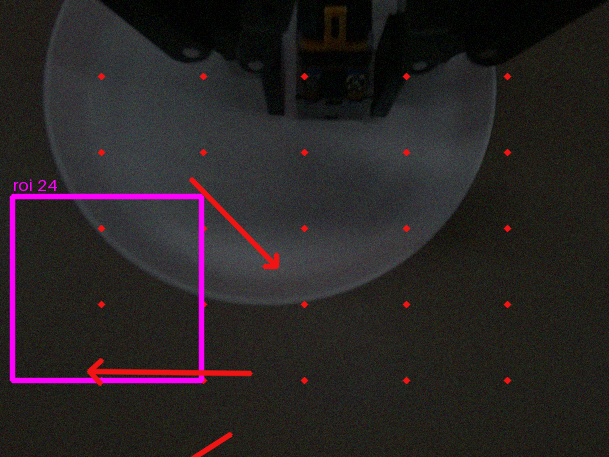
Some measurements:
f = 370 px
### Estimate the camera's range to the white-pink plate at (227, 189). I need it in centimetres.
About 16.2 centimetres from the camera.

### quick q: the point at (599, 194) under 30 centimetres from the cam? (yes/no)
Yes

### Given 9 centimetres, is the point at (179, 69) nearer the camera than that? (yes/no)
No

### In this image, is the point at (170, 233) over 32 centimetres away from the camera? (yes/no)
No

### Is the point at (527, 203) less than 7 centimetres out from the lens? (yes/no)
No

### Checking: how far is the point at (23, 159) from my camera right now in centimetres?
Around 16.9 centimetres.

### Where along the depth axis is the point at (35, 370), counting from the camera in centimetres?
It's about 15.9 centimetres away.

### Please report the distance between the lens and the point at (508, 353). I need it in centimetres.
About 15.8 centimetres.

